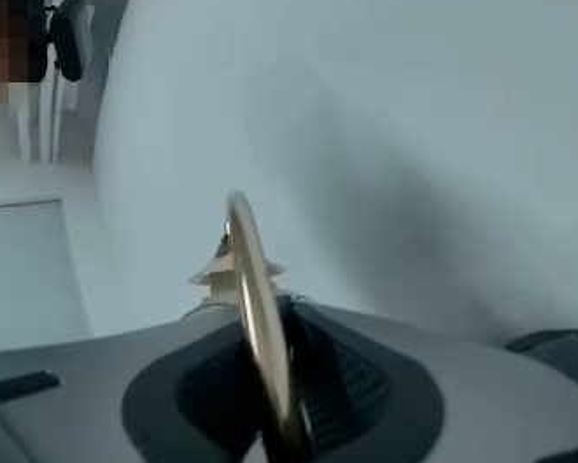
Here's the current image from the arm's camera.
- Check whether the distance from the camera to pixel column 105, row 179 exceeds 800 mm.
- yes
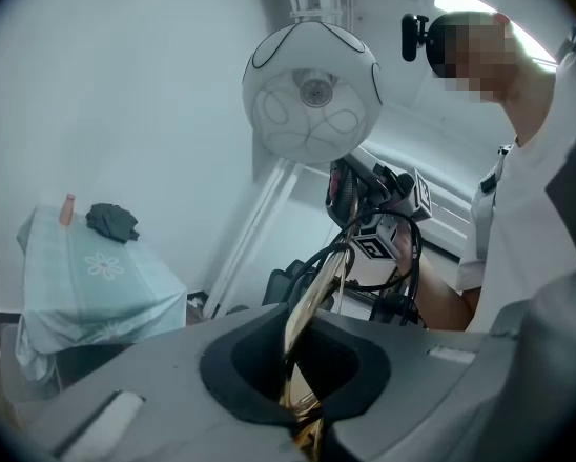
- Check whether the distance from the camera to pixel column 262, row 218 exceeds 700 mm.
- yes
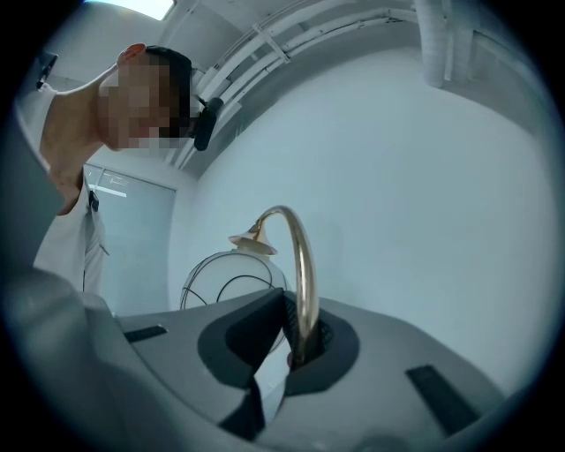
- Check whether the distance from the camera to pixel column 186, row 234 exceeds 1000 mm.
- yes
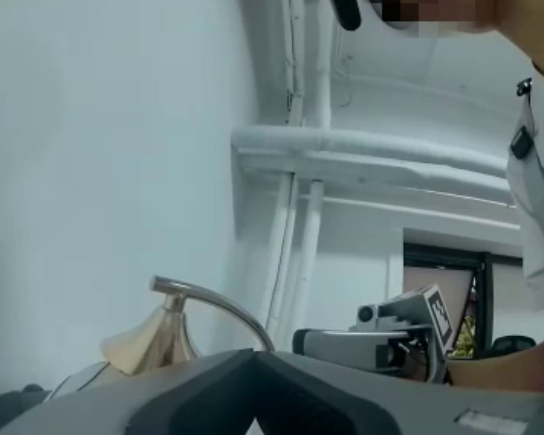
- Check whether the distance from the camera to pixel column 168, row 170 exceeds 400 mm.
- yes
